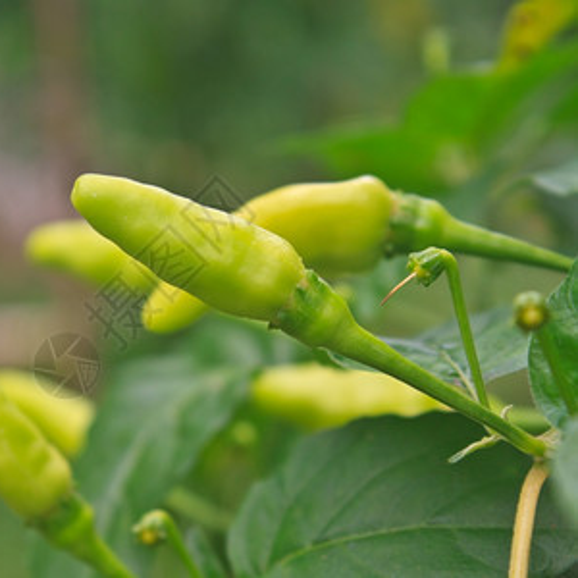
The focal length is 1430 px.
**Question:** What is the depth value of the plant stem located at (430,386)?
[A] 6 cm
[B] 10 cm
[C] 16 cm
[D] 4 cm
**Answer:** C

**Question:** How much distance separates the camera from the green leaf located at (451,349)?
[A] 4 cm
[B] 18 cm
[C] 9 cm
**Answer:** B

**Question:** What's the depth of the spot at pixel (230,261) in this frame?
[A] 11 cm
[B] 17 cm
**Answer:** B

